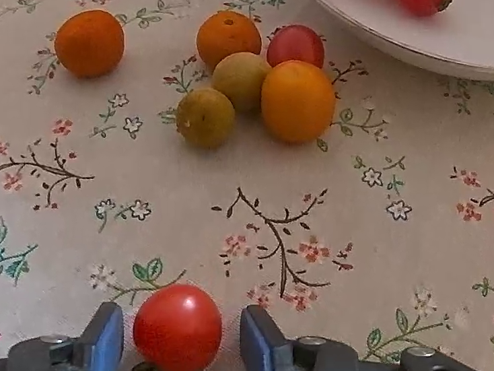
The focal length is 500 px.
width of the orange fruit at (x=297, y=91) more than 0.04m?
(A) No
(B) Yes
A
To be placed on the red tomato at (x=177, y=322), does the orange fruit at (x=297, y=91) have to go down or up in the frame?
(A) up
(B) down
B
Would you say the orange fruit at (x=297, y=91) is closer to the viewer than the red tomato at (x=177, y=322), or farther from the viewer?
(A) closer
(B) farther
B
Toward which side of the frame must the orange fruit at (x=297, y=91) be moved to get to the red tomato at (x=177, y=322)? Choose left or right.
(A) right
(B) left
B
